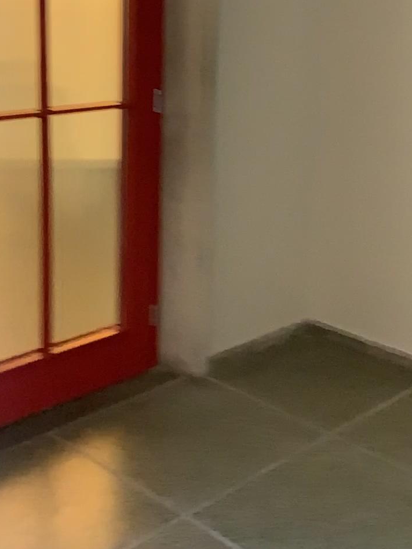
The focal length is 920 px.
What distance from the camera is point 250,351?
13.0 feet

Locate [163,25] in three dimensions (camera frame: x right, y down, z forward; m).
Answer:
(-0.16, -0.92, 3.35)

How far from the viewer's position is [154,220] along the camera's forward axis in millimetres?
3570

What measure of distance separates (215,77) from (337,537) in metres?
1.70

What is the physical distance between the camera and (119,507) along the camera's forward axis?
2856 millimetres

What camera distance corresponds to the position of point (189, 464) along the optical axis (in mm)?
3110

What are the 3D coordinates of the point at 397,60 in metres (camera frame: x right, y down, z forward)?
(0.76, -0.85, 3.60)

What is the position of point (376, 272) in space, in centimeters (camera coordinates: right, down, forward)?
(72, -1, 389)

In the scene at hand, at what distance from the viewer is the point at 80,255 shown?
11.2 ft

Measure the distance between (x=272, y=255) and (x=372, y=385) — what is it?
70 centimetres

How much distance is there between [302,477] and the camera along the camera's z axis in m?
3.05

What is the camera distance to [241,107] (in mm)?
3601

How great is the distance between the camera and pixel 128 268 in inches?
141

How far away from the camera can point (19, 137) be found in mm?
3072
